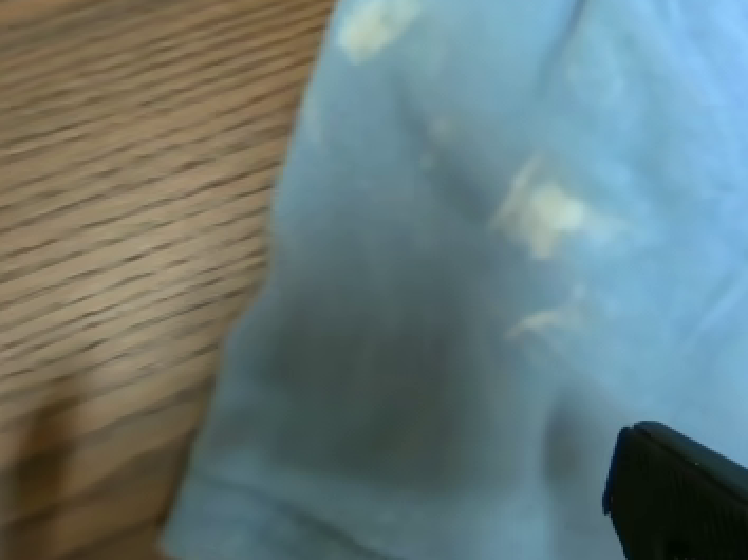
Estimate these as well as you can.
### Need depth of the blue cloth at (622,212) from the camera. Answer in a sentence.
Along the camera's viewing axis, the blue cloth is 13.9 centimeters out.

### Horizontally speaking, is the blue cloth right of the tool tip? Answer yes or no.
yes

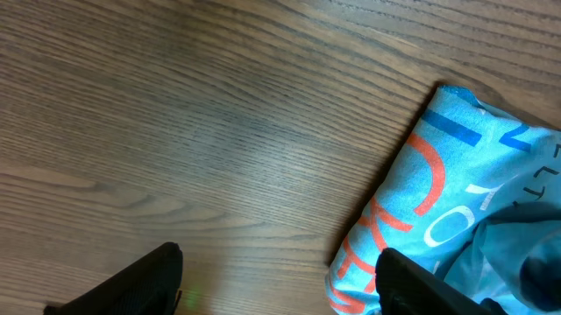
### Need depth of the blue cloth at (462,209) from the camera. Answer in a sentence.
Along the camera's viewing axis, the blue cloth is 18.5 centimeters out.

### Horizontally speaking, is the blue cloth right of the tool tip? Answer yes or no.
yes

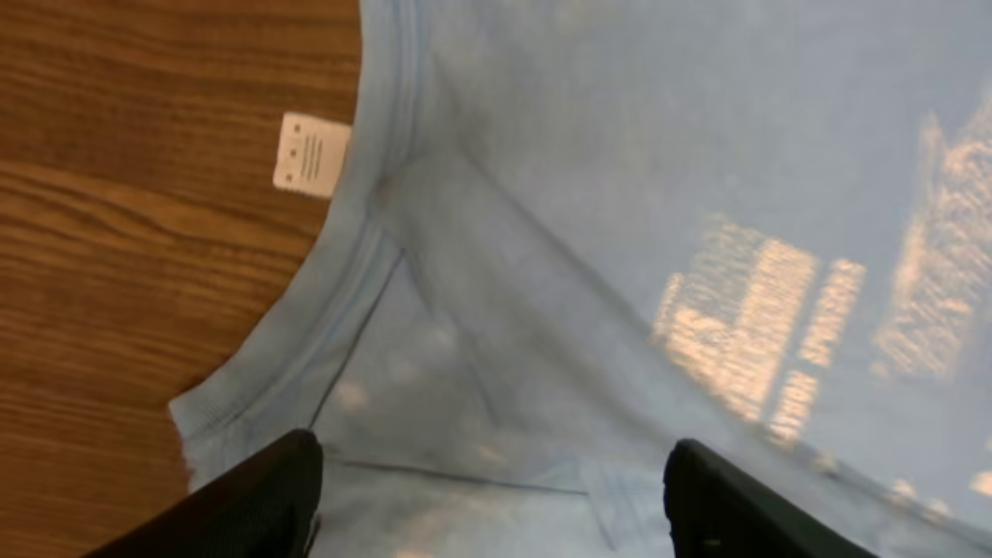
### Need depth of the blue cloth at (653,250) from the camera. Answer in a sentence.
Along the camera's viewing axis, the blue cloth is 19.5 centimeters out.

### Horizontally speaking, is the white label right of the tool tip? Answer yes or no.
no

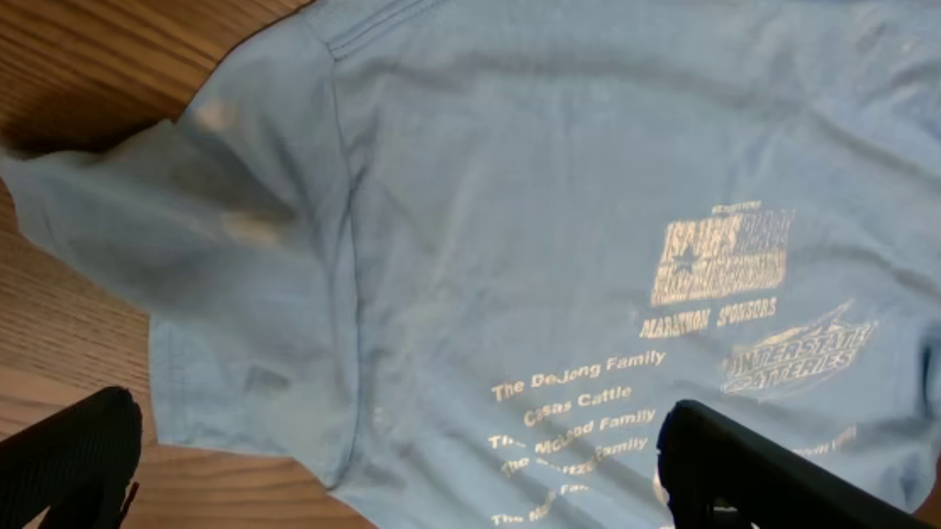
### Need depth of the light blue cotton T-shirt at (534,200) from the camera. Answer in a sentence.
Along the camera's viewing axis, the light blue cotton T-shirt is 27.0 centimeters out.

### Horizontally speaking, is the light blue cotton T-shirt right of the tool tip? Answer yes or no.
yes

